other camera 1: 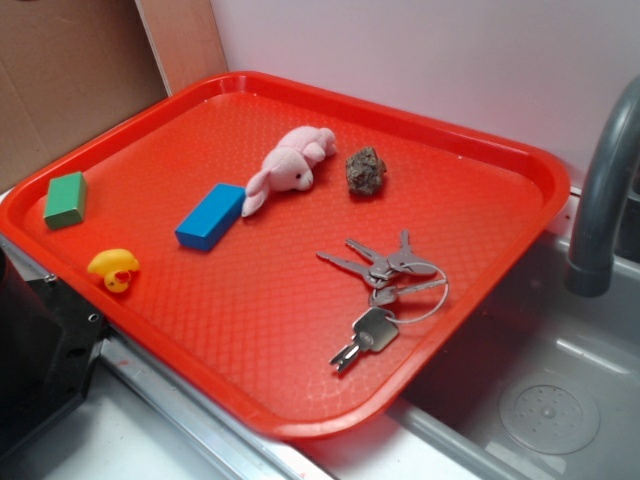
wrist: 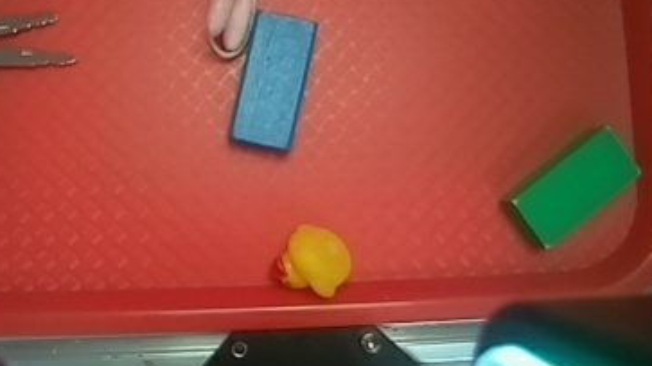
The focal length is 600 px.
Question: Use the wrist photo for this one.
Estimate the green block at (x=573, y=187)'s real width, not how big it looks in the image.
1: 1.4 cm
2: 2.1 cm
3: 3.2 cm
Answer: 3

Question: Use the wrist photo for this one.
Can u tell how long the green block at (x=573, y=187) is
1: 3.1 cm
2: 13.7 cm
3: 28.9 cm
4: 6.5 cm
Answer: 4

